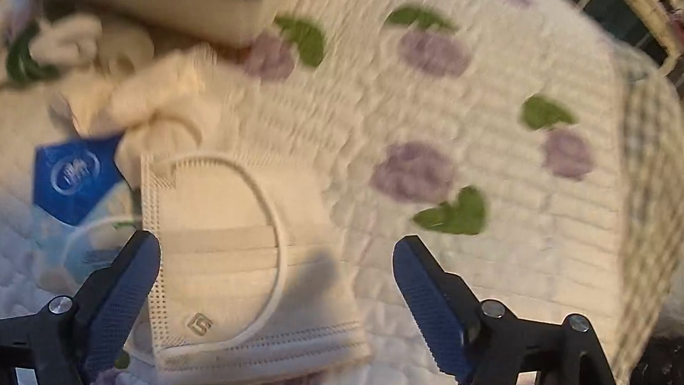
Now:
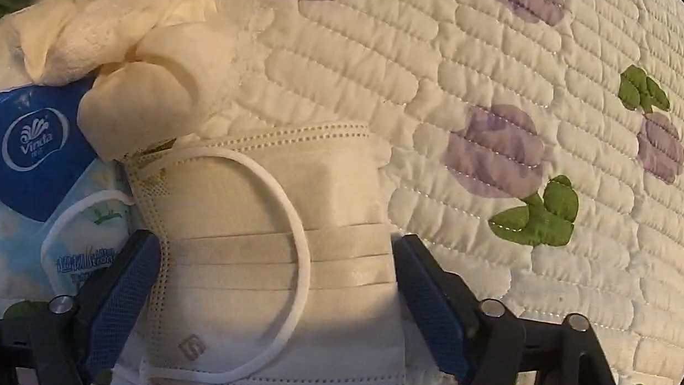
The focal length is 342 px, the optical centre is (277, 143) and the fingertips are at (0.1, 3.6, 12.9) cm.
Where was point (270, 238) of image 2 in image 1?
[258, 229]
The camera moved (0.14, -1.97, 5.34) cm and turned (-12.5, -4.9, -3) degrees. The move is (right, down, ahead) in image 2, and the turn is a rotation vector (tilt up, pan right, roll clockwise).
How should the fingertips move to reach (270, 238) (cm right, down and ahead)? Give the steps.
Same point in image 1: (258, 229)
Lens distortion: small
Corrected for the turn = (258, 229) rotated by (12.5, 4.9, 3) degrees = (285, 152)
Shift in y = 152 − 238 = -86 px
Pixels from centre = 152 − 143 = 9 px
Depth = (focal length × move down − pixels from centre × move ahead) ÷ shift = (342 × (-1.97) − 9 × 5.34) ÷ (-86) = (-673.74 − 48.06) ÷ (-86) = -721.8 ÷ (-86) = 8.4 cm
Right of the camera = (x − centre x) × depth ÷ focal length = (270 − 277) × 8.4 ÷ 342 = -0.2 cm
Down from the camera = (y − centre y) × depth ÷ focal length = (238 − 143) × 8.4 ÷ 342 = 2.3 cm
Offset = (right, down, depth) − fingertips = (-0.2, 2.3, 8.4) − (0.1, 3.6, 12.9) = (-0.3, -1.3, -4.5) cm
Is that point where the fingertips would close? no
